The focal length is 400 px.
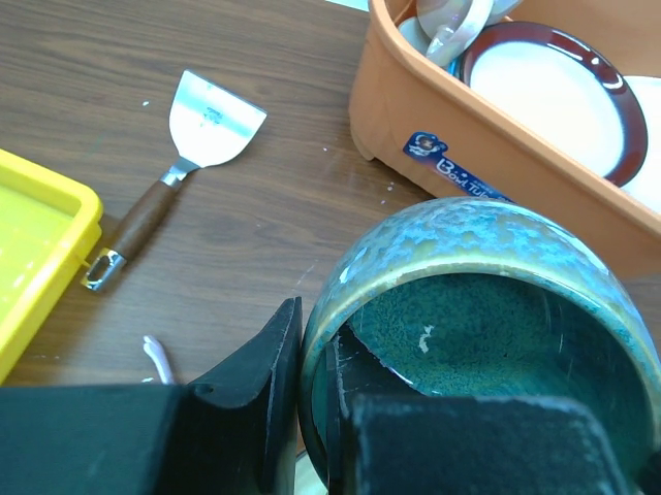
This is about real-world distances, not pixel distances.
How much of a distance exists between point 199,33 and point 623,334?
500 millimetres

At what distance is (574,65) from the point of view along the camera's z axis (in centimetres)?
42.4

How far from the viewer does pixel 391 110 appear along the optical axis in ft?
1.144

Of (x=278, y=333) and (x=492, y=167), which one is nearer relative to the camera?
(x=278, y=333)

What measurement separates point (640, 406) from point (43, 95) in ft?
1.653

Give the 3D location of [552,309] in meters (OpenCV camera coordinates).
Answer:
(0.077, 0.021, 0.143)

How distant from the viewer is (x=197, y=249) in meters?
0.377

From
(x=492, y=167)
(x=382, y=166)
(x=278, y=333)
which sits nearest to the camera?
(x=278, y=333)

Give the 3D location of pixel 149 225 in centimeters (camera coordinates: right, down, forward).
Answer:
(-16.7, -2.3, 35.7)

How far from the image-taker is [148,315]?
0.349m

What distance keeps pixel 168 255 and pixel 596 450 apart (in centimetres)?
38.1

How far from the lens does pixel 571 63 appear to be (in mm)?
424

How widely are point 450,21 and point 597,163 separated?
0.201 m

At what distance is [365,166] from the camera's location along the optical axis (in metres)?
0.444

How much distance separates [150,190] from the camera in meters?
0.364

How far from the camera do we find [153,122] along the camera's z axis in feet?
1.332

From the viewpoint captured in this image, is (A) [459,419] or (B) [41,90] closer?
(A) [459,419]

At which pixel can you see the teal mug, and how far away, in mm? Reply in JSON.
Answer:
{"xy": [486, 310], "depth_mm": 155}
